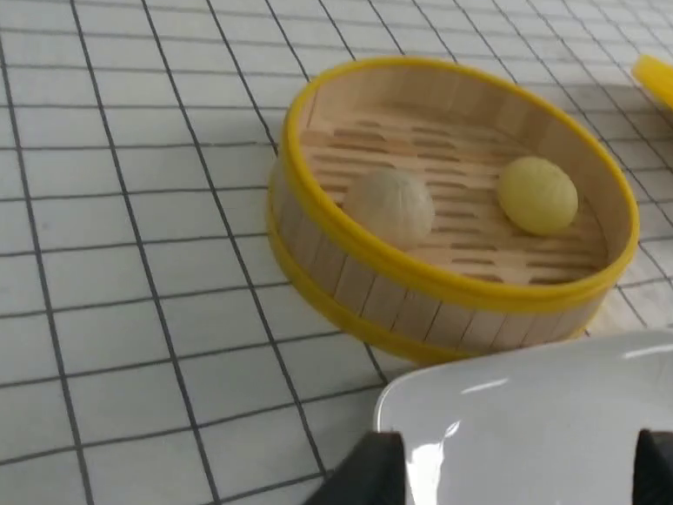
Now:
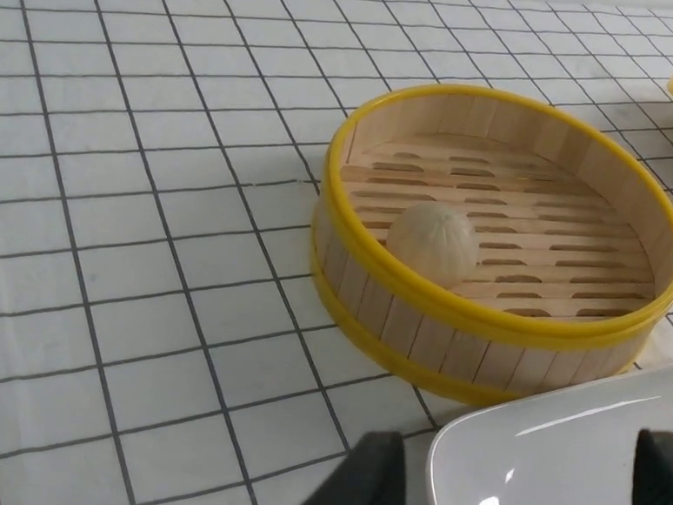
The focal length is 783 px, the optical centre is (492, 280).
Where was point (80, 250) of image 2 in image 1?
[33, 200]
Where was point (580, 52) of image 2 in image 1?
[548, 35]
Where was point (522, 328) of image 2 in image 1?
[474, 290]
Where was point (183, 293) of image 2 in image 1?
[137, 246]
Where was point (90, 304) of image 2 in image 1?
[42, 252]
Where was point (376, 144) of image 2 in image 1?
[337, 111]
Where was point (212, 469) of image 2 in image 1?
[159, 414]
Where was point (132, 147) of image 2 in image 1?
[91, 103]
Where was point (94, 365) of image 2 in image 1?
[43, 310]
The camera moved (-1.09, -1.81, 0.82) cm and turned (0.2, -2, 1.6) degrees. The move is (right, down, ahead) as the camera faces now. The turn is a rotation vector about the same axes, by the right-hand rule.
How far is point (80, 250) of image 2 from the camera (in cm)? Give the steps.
Same point in image 1: (33, 200)
Lens distortion: small
With the camera's turn undone = (33, 200) rotated by (-0.2, 2, -1.6) degrees = (67, 217)
Disparity in y = 217 - 250 = -33 px
Pixels from centre = 217 - 280 = -63 px
Depth = (focal length * move down - pixels from centre * move ahead) / disparity = (783 * (-1.81) - (-63) * 0.82) / (-33) = (-1417.23 - (-51.66)) / (-33) = -1365.57 / (-33) = 41.4 cm
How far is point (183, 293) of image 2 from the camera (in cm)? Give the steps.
Same point in image 1: (137, 246)
Lens distortion: small
With the camera's turn undone = (137, 246) rotated by (-0.2, 2, -1.6) degrees = (169, 259)
Disparity in y = 259 - 293 = -34 px
Pixels from centre = 259 - 280 = -21 px
Depth = (focal length * move down - pixels from centre * move ahead) / disparity = (783 * (-1.81) - (-21) * 0.82) / (-34) = (-1417.23 - (-17.22)) / (-34) = -1400.01 / (-34) = 41.2 cm
